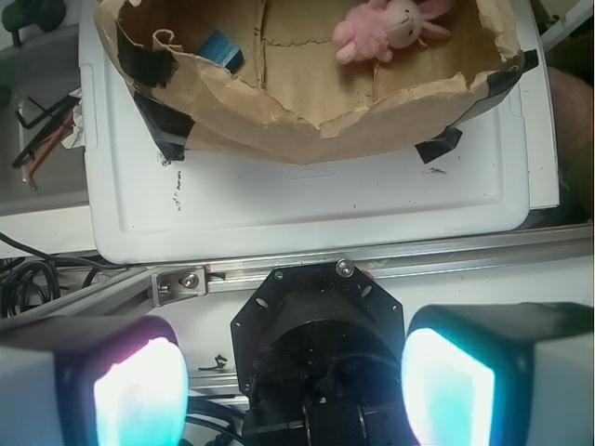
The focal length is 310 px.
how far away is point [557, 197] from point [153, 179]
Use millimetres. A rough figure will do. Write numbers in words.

Three hundred ninety-seven millimetres.

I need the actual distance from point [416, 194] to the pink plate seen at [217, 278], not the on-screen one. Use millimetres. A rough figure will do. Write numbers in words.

Pink plate not found.

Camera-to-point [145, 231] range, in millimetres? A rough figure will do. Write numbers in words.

Three hundred seven millimetres.

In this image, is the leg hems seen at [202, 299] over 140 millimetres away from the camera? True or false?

Leg hems not visible.

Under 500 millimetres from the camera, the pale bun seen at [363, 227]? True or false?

Not found.

